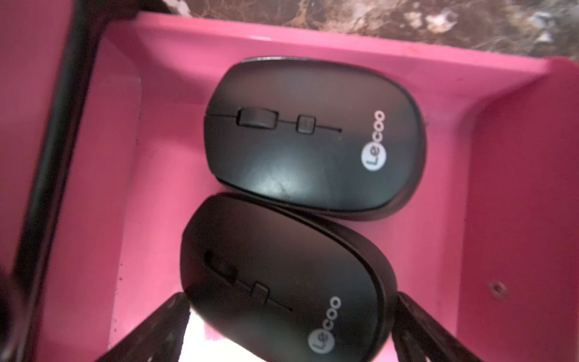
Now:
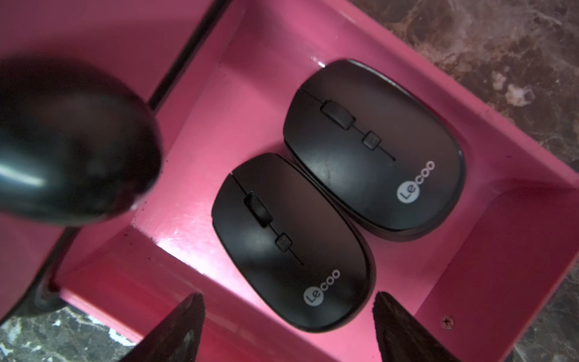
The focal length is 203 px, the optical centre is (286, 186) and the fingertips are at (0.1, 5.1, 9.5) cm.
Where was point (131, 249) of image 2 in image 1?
out of view
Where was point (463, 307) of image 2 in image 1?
[504, 262]
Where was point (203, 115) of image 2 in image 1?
[140, 199]
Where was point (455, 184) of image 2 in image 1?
[415, 122]
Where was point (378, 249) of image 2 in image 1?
[378, 235]
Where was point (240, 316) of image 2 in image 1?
out of view
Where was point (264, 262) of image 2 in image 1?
[253, 324]
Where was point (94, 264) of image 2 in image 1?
out of view
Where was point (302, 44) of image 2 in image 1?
[209, 81]
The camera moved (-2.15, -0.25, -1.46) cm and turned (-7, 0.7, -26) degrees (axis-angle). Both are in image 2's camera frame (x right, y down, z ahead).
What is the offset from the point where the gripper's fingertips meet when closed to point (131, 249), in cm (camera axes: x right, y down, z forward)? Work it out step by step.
In image 1: out of view, so can't triangulate
Estimated depth ~ 12.2 cm
Right of the camera ~ -9.3 cm
Down from the camera ~ 3.6 cm
From the fingertips = (right, down, depth) - fingertips = (-9.3, 3.6, 12.2) - (0.1, 5.1, 9.5) = (-9.4, -1.5, 2.7) cm
Would the fingertips close on that exact spot? no
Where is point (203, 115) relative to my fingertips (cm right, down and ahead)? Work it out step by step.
In image 1: (140, 199)
Lens distortion: small
With the camera's turn undone = (140, 199) rotated by (7, -0.7, 26) degrees = (148, 107)
Parallax in x = 148 - 203 = -55 px
Pixels from centre = 148 - 286 = -138 px
Depth = (focal length * move right - pixels from centre * move ahead) / parallax = (203 * (-2.15) - (-138) * (-1.46)) / (-55) = (-436.45 - 201.48) / (-55) = -637.93 / (-55) = 11.6 cm
Right of the camera ~ -4.8 cm
Down from the camera ~ -3.8 cm
From the fingertips = (right, down, depth) - fingertips = (-4.8, -3.8, 11.6) - (0.1, 5.1, 9.5) = (-4.9, -8.9, 2.1) cm
Would the fingertips close on that exact spot? no
